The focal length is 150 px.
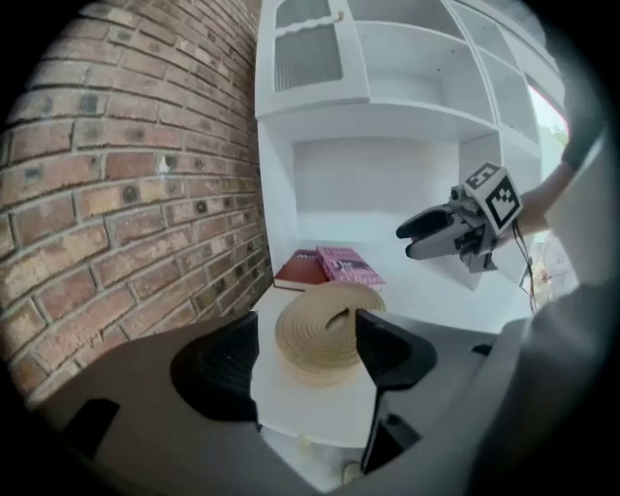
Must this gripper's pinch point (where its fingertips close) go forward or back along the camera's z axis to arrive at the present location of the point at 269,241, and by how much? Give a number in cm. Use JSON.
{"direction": "forward", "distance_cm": 33.5}

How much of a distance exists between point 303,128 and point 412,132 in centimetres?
37.4

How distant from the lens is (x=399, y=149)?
0.50 m

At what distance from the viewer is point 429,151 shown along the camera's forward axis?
460 millimetres

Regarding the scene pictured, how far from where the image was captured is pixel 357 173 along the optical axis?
58.8cm

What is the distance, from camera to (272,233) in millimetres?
458

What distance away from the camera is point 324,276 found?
0.46 m

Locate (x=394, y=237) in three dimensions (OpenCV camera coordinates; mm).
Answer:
(408, -34, 640)

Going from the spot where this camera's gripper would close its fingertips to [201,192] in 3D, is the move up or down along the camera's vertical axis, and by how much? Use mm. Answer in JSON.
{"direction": "up", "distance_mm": 193}

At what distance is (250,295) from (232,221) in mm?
306

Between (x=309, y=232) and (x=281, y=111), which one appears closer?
(x=281, y=111)

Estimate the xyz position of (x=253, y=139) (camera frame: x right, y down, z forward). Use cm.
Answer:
(-23.0, -43.1, 50.2)

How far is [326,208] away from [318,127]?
0.36m

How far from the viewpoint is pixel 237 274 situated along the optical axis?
484mm

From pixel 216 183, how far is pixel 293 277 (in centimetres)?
37.2

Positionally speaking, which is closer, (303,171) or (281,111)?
(281,111)

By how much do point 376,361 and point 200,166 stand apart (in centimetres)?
48.6

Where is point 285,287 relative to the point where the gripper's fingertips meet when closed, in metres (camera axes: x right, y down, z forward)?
(-0.085, 0.081, 0.340)

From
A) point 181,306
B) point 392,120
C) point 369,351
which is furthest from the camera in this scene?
point 392,120

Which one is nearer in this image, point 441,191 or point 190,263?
point 190,263

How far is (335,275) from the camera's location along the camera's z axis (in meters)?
0.41

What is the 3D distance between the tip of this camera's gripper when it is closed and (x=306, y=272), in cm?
37.5

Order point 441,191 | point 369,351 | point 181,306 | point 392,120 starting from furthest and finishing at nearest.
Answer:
point 441,191 > point 392,120 > point 181,306 > point 369,351

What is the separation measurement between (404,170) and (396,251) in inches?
14.73

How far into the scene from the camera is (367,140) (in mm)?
522

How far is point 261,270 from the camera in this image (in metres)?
0.64

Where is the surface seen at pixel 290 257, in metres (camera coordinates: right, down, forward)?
(-0.080, 0.051, 0.598)
